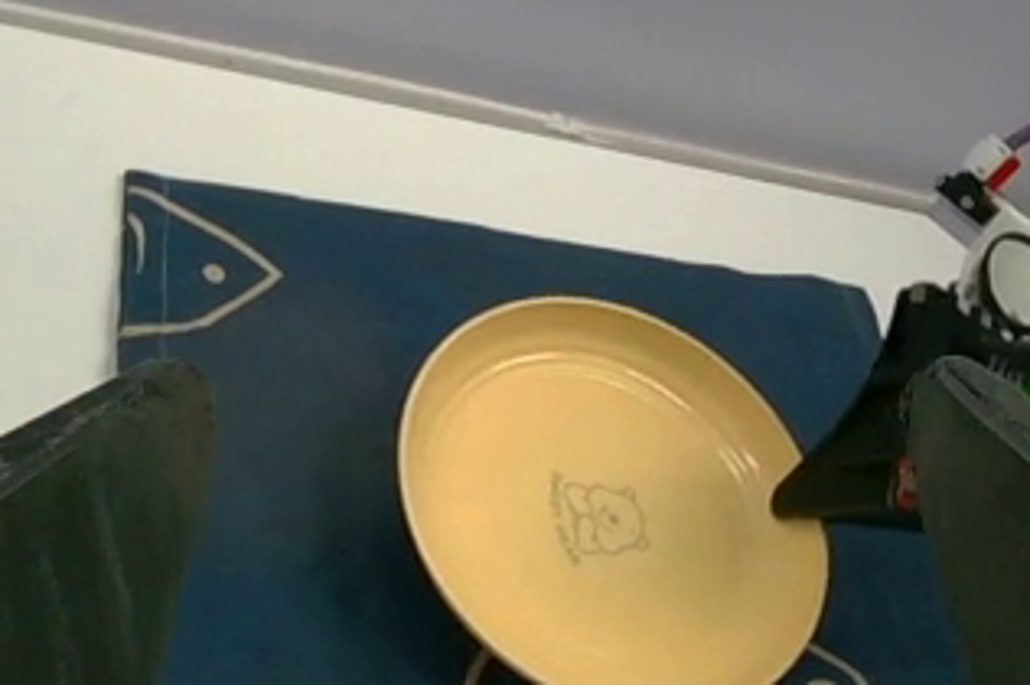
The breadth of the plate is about 20.3cm.
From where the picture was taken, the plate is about 58.6cm away.
